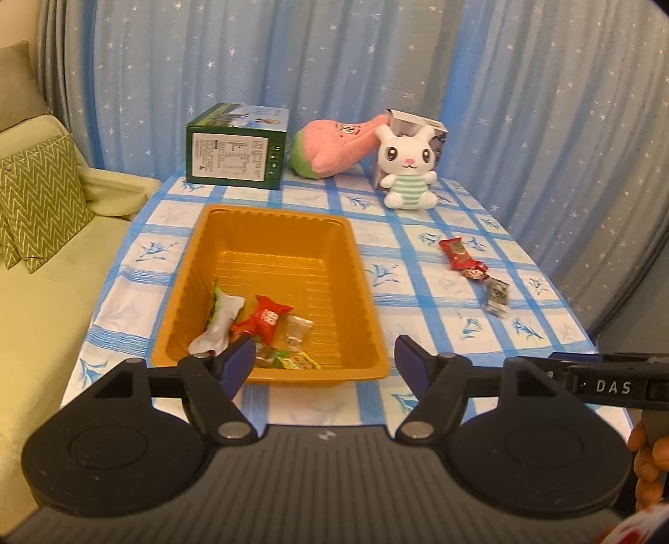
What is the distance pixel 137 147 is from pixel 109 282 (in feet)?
3.123

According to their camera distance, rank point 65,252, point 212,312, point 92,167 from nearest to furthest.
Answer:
point 212,312 → point 65,252 → point 92,167

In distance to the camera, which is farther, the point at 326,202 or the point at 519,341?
the point at 326,202

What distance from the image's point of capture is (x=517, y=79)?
26.20 inches

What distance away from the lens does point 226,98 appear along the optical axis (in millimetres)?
849

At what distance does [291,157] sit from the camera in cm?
69.5

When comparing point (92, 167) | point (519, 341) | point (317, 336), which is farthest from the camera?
point (92, 167)

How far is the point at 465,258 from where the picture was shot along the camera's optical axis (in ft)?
1.716

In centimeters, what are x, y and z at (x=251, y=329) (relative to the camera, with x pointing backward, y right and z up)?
(-32.6, -8.1, -7.0)

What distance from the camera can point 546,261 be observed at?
40.82 inches

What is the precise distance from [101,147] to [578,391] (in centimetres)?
152.9

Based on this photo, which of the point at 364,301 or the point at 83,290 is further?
the point at 83,290

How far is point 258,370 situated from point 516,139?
3.197 ft

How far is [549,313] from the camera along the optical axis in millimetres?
477

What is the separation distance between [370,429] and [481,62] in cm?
100.7

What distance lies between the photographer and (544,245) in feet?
3.279

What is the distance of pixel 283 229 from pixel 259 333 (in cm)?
17.5

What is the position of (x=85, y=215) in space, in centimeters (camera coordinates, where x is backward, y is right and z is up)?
(-92.8, -92.1, 18.6)

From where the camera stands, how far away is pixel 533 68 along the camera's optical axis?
63.2 cm

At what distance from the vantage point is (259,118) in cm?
62.5

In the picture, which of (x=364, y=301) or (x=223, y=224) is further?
(x=223, y=224)

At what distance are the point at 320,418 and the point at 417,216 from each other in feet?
1.611

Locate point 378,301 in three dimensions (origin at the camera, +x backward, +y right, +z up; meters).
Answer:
(-0.438, 0.075, -0.054)
